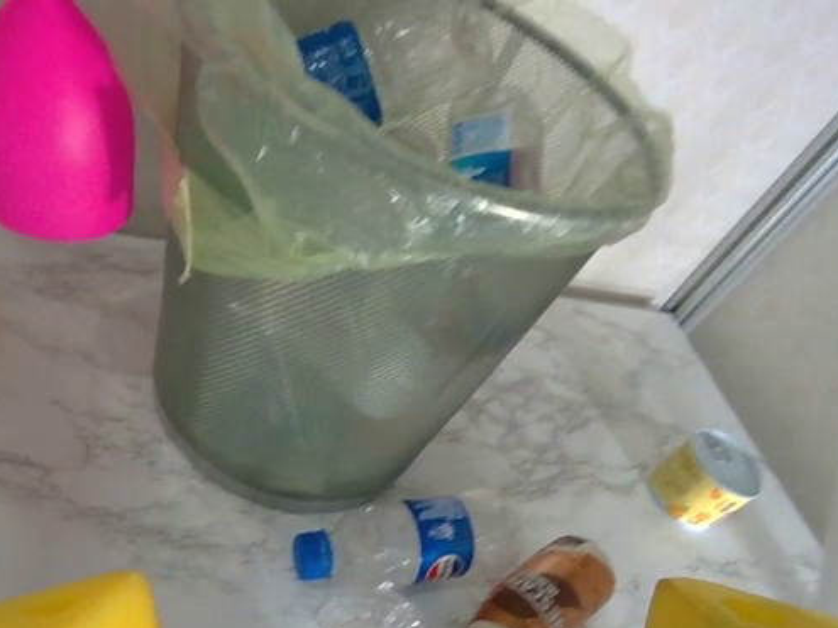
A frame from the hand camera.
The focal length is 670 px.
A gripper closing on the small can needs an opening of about 9.1 centimeters.
